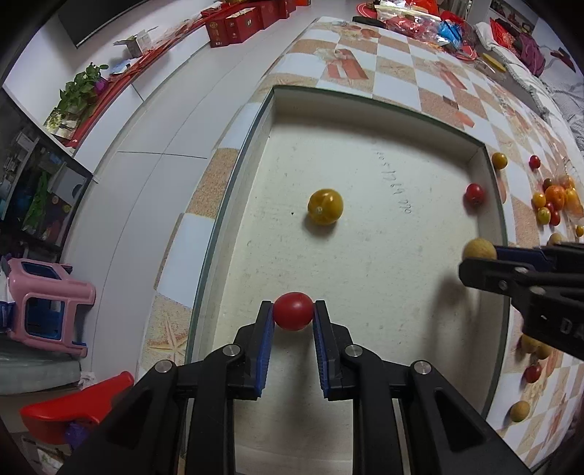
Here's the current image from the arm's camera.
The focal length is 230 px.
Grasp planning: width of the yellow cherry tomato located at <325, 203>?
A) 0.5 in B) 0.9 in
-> B
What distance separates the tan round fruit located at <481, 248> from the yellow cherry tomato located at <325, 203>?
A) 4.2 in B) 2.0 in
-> A
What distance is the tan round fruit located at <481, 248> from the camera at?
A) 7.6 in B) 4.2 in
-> B
